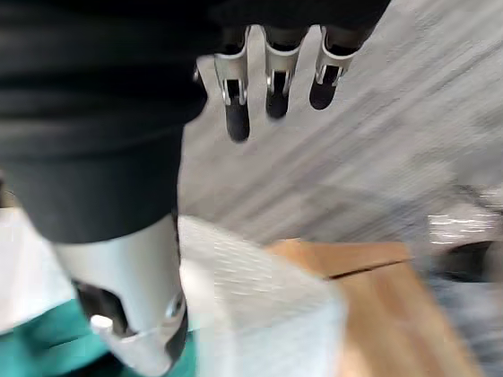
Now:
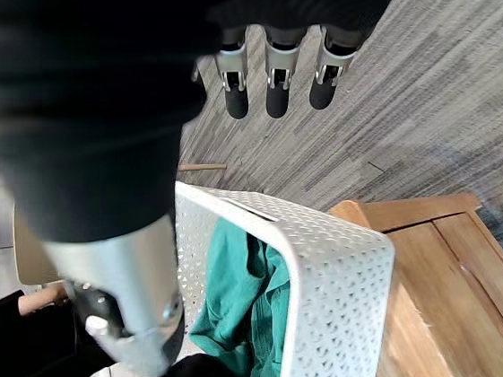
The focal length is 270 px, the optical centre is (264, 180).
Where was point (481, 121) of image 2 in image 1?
[412, 175]
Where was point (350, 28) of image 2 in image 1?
on the gripper
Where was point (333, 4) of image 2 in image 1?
on the gripper
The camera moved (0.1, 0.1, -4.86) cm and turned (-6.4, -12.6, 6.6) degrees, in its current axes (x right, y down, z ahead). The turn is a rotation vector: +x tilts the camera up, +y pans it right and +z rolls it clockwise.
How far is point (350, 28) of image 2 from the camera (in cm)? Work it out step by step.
Match in image 1: it moves with the camera, so can't triangulate
Depth ≈ 7.6 cm
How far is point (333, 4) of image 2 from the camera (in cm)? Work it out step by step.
Match in image 1: it moves with the camera, so can't triangulate
Depth ≈ 6.6 cm
